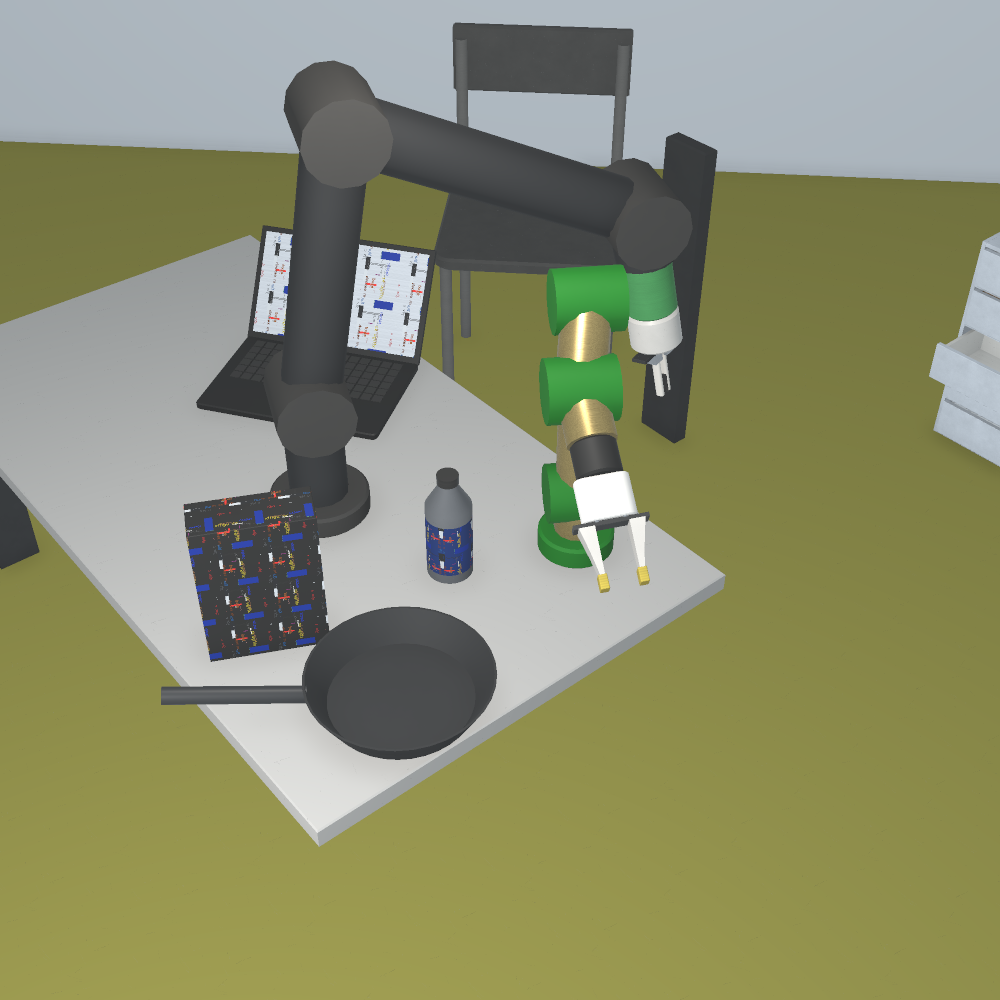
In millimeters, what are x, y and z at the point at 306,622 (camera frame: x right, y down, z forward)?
(-248, 157, 1715)

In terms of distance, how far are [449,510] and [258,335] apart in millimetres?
697

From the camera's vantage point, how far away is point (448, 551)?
5.891 ft

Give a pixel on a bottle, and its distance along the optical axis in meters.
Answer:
[449, 529], 1.771 meters

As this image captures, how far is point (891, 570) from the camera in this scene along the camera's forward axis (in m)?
2.926

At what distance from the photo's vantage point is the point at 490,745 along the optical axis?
2546mm

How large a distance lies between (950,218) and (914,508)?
58.00 inches

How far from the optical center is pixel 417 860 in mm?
2347

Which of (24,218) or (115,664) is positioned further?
(24,218)

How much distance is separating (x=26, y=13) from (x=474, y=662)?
3.464m

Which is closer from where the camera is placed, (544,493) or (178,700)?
(178,700)

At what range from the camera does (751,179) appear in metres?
4.369

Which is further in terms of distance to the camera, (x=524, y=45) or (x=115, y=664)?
(x=524, y=45)

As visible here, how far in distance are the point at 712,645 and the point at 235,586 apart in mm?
1354

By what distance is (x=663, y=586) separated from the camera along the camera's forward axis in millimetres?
1831

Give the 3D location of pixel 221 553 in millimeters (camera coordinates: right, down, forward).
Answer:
(-336, 65, 1611)

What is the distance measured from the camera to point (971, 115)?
13.834ft

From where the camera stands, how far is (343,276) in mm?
1687
